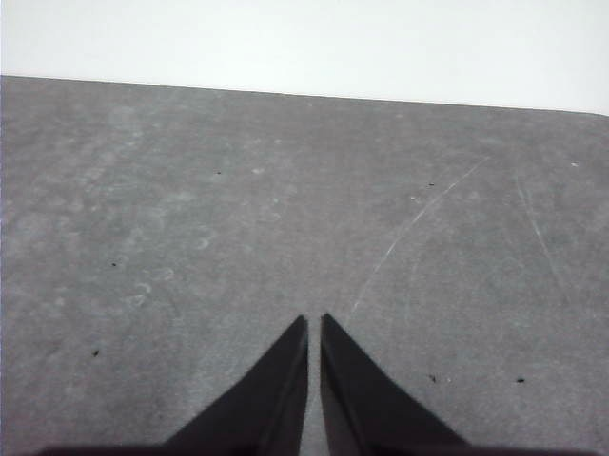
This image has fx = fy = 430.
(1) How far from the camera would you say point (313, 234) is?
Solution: 37.3 cm
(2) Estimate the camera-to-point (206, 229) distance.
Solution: 36.6 cm
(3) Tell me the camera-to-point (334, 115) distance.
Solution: 62.8 cm
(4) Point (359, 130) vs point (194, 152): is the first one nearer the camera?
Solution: No
